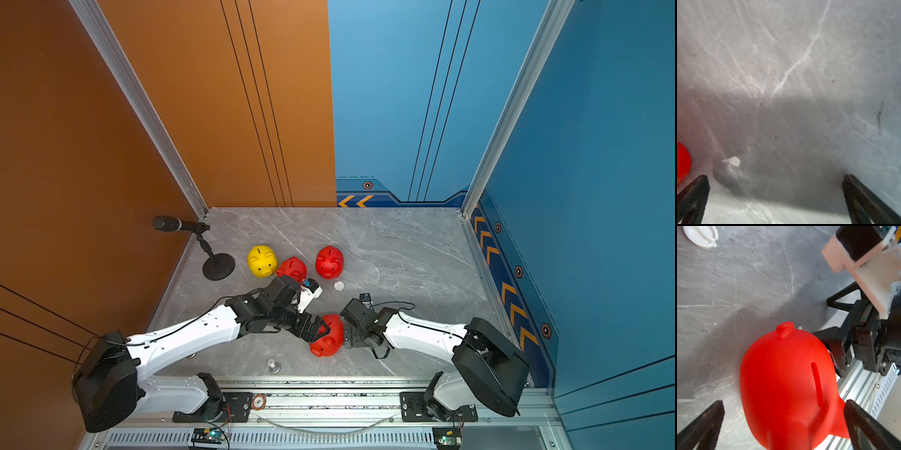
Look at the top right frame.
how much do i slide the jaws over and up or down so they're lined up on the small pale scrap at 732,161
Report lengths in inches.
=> 1.3 inches to the left; 0.2 inches up
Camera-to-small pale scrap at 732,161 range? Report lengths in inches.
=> 4.1 inches
